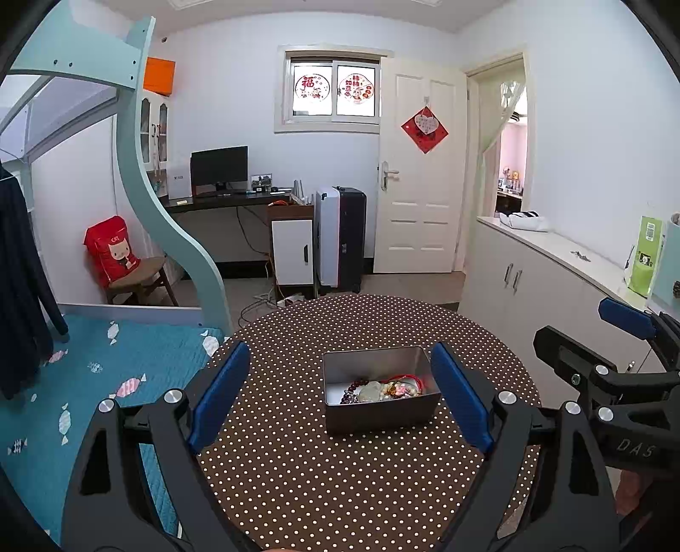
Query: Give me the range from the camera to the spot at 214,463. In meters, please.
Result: approximately 0.23 meters
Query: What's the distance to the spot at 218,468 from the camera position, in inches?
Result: approximately 9 inches
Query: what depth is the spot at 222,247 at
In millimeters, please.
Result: approximately 2270 millimeters
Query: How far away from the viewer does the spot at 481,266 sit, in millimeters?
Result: approximately 1280 millimeters
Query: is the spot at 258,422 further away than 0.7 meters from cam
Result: no
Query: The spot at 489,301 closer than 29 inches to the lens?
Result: no
